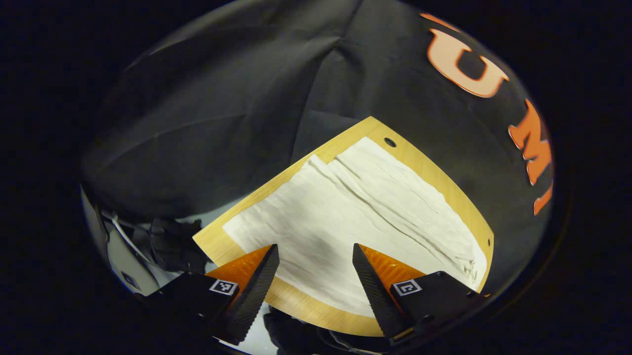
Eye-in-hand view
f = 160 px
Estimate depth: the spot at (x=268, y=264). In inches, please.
~4.4 inches
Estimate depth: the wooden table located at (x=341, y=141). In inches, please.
~17.0 inches
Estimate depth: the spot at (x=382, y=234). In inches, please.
~11.2 inches
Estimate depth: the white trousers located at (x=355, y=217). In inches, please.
~11.6 inches
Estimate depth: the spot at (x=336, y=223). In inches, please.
~10.9 inches
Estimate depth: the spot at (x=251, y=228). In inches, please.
~9.0 inches
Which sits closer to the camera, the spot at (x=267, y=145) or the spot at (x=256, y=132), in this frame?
The spot at (x=256, y=132)
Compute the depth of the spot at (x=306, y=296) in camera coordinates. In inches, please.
~7.2 inches
